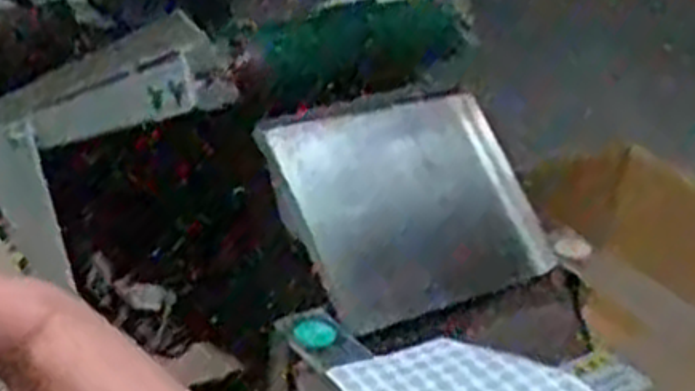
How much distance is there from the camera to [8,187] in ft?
4.15

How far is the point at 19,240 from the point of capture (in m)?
1.27

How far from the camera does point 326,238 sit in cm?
76.1

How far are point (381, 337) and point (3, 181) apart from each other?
0.66 m

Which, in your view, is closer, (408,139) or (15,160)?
(408,139)

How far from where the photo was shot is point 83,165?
1.12 m

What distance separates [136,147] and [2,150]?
23.9 cm

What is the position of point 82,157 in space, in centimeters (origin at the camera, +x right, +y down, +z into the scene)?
(-24.8, -3.6, 111.6)

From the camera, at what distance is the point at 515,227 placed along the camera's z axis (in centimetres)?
84.4

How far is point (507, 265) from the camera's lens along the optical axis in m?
0.84

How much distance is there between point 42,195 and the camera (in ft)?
3.78

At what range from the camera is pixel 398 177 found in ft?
2.76

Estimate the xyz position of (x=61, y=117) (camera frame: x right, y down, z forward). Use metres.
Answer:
(-0.262, -0.072, 1.096)

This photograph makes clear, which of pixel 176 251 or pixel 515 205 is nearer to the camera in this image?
pixel 515 205

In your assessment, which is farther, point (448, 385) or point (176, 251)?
point (176, 251)

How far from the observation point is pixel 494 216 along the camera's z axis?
84.8 cm

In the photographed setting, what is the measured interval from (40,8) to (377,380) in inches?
31.28

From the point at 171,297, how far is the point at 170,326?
0.03 meters

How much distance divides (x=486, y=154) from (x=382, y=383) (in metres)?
0.23

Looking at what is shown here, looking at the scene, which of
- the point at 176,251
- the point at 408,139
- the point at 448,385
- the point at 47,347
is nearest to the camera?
the point at 47,347

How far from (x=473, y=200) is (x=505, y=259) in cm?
4.7

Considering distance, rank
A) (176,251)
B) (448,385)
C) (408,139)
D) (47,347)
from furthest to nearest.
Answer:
(176,251) → (408,139) → (448,385) → (47,347)

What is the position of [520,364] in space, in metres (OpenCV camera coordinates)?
(0.101, 0.099, 0.702)
